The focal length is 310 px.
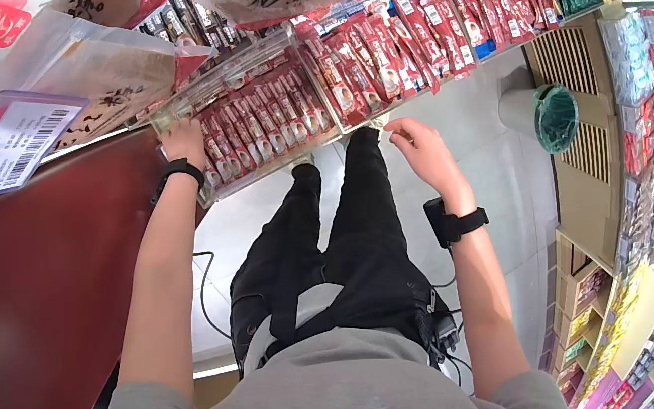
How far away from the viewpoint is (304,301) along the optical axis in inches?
15.54

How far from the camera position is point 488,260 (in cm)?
33.3

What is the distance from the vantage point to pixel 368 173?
0.75m

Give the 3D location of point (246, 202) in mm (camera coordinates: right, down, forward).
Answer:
(-316, -4, 1195)

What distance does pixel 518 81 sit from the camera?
110.5 centimetres

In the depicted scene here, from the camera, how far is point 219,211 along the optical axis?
4.060 ft

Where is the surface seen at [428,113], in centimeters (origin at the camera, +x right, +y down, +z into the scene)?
(39.4, -33.7, 110.0)

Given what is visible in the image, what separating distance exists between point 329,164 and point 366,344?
869mm

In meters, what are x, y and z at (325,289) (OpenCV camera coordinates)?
(0.000, 0.114, 0.404)

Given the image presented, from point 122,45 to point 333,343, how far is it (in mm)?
319

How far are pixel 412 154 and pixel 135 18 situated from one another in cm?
35.3

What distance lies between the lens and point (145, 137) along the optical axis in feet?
1.77

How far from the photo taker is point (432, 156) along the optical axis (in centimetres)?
36.7

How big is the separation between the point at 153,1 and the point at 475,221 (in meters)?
0.43

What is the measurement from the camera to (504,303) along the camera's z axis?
0.32 meters

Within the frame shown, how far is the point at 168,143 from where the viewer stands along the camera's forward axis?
1.451 feet
